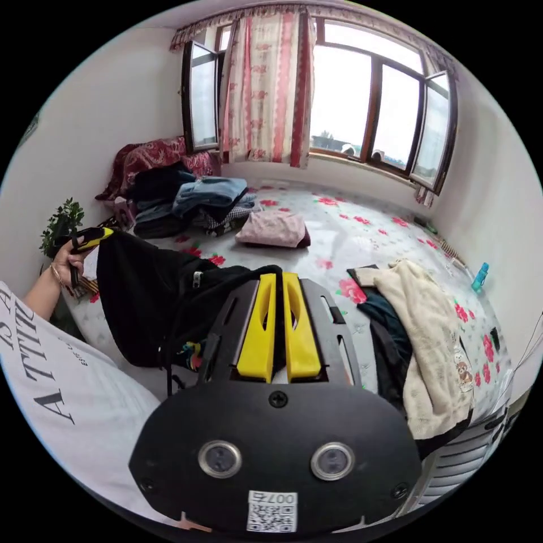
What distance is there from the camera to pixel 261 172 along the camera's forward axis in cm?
162.0

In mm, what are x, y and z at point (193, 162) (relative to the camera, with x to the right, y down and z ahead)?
(-818, -1193, 1282)

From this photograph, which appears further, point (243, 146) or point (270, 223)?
point (243, 146)

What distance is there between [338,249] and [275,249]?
343 millimetres

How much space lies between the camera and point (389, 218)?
1.24 metres

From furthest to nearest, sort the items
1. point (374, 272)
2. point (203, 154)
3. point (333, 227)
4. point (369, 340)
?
point (203, 154) > point (333, 227) > point (374, 272) > point (369, 340)

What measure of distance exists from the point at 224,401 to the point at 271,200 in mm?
1353

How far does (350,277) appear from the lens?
25.88 inches

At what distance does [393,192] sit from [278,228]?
167.5 cm

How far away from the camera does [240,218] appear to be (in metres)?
0.86

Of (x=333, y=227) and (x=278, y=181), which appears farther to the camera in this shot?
(x=278, y=181)

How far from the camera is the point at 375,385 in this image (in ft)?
1.15

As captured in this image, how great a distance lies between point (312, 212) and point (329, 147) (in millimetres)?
1123

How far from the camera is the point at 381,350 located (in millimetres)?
414

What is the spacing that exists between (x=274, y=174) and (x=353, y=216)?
1.04m

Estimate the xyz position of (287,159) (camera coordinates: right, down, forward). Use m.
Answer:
(0.156, -1.169, 1.337)

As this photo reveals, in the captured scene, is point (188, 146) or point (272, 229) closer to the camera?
point (272, 229)

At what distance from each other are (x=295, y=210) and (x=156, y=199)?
947 mm

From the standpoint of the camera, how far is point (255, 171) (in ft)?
5.33

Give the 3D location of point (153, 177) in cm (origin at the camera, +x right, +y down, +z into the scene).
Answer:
(-68.8, -57.4, 65.7)

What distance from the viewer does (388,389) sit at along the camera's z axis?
328 millimetres

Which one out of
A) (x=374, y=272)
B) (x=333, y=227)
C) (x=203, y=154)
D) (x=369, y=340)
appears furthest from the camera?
(x=203, y=154)

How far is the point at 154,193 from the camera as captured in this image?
706mm
